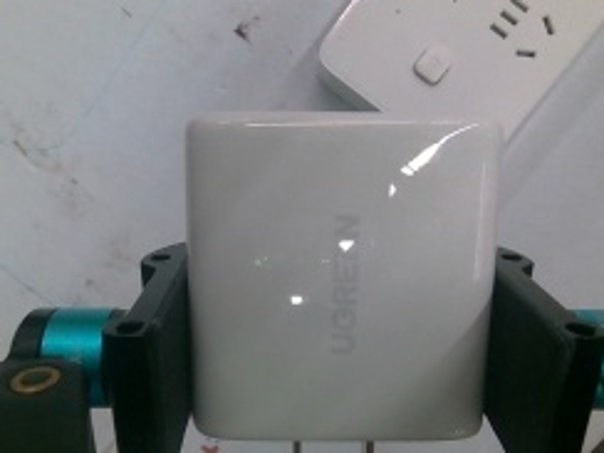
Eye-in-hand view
Q: Taking the white UGREEN charger block seen at (342, 199) as the reference point, is the power strip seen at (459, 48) to the right or to the left in the picture?
A: right
Q: Answer up or down. In the frame, which way is the power strip from the white UGREEN charger block seen at (342, 199)?
A: up
Q: In comparison to the power strip, how is the white UGREEN charger block seen at (342, 199) placed relative to the camera: farther or closer?
A: closer
Q: Hey, can you tell me if the white UGREEN charger block seen at (342, 199) is narrower than 2.3cm? (Y/N)
A: N
